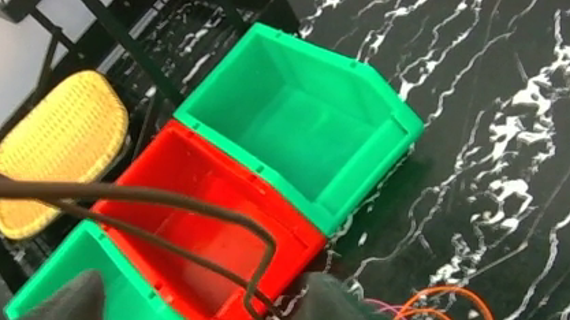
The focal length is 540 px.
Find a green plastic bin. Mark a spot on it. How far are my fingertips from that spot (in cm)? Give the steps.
Where the fingertips would meet: pixel (204, 283), depth ≈ 14.9 cm
Green plastic bin: pixel (309, 118), depth ≈ 52.2 cm
Ahead = object depth − fingertip depth = 52.2 − 14.9 = 37.3 cm
Right of the fingertips ≈ 9.8 cm
Down from the fingertips ≈ -11.2 cm
Total distance = √(ahead² + right² + down²) = √(37.3² + 9.8² + (-11.2)²) = 40.2 cm
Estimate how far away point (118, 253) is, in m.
0.460
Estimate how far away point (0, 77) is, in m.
0.720
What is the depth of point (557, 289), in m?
0.356
